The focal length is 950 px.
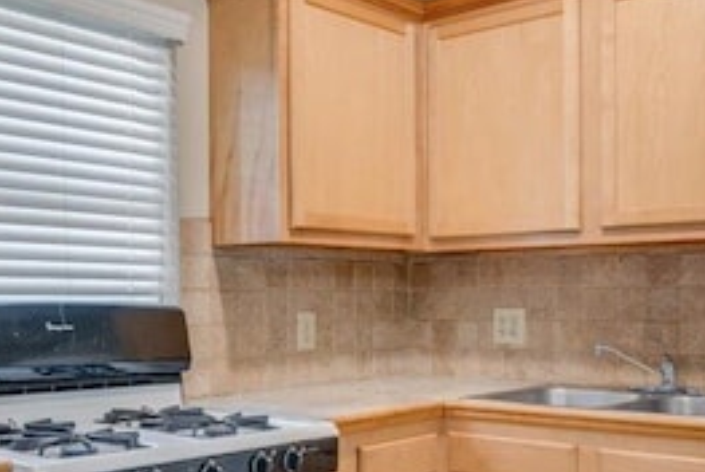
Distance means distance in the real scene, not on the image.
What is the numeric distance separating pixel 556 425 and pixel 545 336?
2.52 ft

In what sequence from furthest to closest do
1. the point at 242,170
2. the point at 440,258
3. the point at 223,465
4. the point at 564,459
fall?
the point at 440,258 > the point at 242,170 > the point at 564,459 > the point at 223,465

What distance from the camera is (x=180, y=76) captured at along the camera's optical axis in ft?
9.35

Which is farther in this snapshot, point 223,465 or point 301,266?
point 301,266

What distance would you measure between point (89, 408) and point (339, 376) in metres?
1.01

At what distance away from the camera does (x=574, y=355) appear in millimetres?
3048

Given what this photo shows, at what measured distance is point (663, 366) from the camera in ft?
9.18

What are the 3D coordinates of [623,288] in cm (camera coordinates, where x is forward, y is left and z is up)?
(296, -86, -17)

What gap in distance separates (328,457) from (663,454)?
797mm

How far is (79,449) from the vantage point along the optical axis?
1805 millimetres

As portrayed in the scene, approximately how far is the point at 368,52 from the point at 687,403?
144cm

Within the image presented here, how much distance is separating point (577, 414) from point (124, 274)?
129 cm

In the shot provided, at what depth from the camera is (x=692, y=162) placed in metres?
2.52

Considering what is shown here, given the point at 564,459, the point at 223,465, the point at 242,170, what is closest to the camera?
the point at 223,465

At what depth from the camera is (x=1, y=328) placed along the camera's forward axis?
2269mm

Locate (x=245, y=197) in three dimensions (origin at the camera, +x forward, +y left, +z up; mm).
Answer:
(2785, 308, 108)

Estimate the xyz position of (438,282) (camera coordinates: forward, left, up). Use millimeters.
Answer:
(3476, -318, -176)

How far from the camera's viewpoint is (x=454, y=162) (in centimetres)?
306

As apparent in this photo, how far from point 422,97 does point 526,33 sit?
16.6 inches

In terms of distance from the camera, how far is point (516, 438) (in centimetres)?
247

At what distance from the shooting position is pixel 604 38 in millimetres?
2718

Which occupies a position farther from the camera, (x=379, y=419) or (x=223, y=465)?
(x=379, y=419)

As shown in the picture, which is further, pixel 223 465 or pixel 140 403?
pixel 140 403
